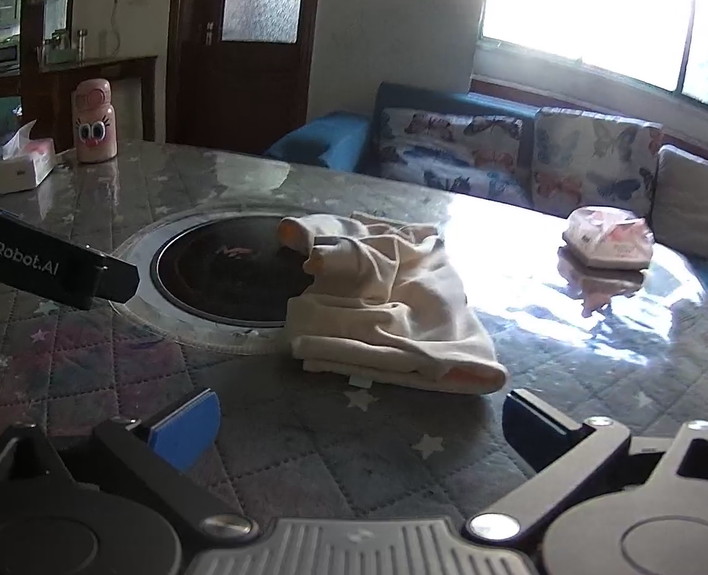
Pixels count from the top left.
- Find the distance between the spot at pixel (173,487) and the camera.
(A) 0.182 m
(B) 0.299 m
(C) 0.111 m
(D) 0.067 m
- D
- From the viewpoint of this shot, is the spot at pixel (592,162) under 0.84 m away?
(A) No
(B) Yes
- A
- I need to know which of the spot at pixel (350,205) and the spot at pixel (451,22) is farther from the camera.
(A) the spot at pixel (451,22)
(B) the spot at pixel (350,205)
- A
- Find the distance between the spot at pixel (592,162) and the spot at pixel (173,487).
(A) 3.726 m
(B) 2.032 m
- B
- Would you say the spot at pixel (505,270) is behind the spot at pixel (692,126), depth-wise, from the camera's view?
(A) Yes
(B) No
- B
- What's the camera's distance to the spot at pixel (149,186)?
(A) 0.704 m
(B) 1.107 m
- A
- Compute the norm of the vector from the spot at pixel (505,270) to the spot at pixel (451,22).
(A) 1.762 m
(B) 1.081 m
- A
